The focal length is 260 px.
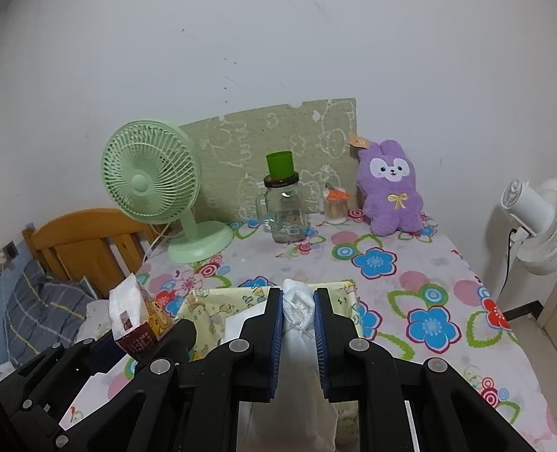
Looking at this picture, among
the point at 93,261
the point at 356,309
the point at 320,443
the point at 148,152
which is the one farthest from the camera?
the point at 93,261

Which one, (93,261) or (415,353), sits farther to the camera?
(93,261)

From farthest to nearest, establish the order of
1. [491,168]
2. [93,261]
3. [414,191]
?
[93,261] → [491,168] → [414,191]

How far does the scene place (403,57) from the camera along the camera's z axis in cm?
45.4

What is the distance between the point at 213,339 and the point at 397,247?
372mm

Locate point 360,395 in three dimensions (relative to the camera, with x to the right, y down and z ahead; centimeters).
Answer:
(2.2, 4.8, 5.8)

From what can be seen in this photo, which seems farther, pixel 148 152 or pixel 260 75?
pixel 260 75

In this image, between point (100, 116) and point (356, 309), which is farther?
point (100, 116)

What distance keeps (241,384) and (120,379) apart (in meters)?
0.369

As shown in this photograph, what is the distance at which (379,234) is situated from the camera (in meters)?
0.504

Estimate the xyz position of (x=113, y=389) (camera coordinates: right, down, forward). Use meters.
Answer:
(-0.251, 0.238, 0.260)

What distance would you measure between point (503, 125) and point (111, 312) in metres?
0.886

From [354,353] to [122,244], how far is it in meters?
0.874

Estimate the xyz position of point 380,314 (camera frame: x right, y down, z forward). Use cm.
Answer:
(14.3, 12.7, 32.6)

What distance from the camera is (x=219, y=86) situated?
537 millimetres

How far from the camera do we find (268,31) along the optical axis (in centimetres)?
46.3

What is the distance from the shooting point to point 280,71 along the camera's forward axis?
0.511 meters

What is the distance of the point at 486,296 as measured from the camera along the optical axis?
0.292 metres

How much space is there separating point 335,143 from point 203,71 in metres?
0.372

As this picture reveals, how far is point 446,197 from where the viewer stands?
60.0cm

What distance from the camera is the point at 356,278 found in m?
0.406

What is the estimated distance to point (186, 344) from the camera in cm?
12.7
